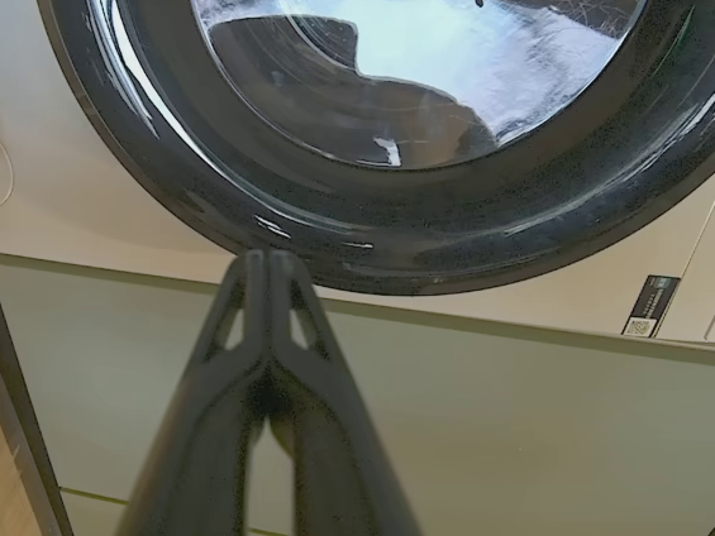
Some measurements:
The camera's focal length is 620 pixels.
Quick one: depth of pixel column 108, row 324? Approximately 62.3 centimeters.
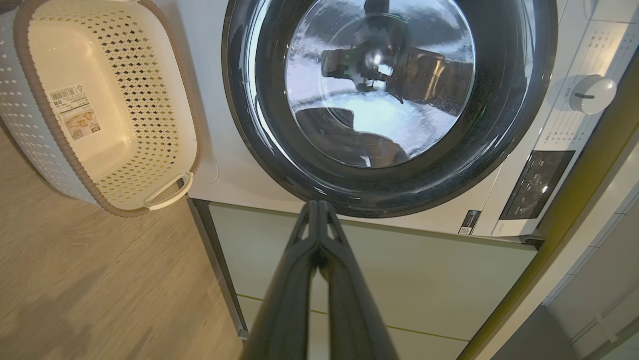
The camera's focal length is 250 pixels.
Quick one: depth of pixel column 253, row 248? Approximately 68.1 centimeters.
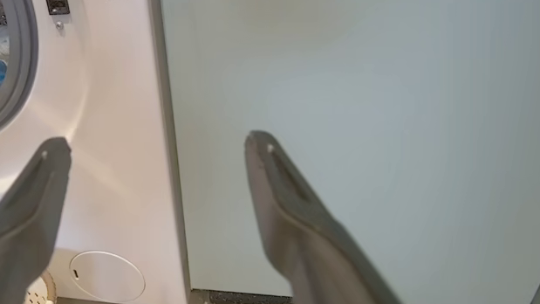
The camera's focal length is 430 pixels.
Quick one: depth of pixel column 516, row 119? Approximately 44.8 centimeters.
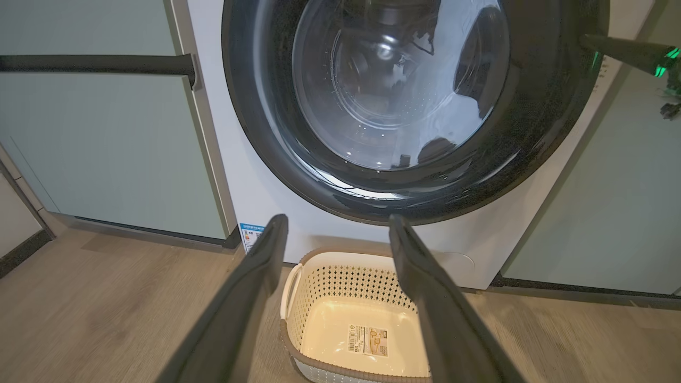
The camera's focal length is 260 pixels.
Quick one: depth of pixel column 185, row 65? Approximately 40.1 centimeters.
